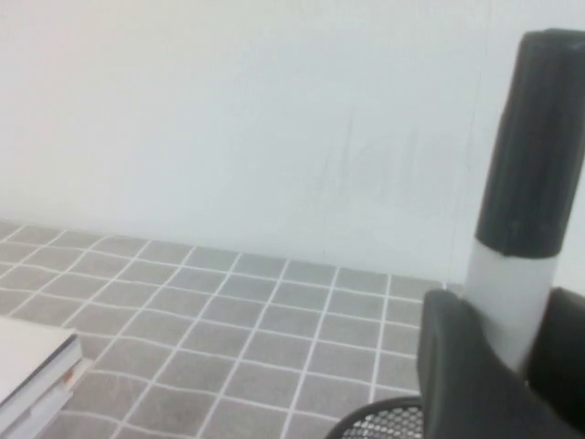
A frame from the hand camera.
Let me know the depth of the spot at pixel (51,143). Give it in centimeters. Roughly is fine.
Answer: 58cm.
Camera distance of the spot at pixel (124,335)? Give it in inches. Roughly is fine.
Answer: 18in.
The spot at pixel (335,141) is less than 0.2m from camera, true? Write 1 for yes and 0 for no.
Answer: 0
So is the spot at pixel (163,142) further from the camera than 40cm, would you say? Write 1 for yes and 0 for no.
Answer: 1
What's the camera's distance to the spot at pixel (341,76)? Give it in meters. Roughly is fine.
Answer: 0.48m.
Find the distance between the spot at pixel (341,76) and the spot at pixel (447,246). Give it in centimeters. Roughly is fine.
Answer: 19cm.
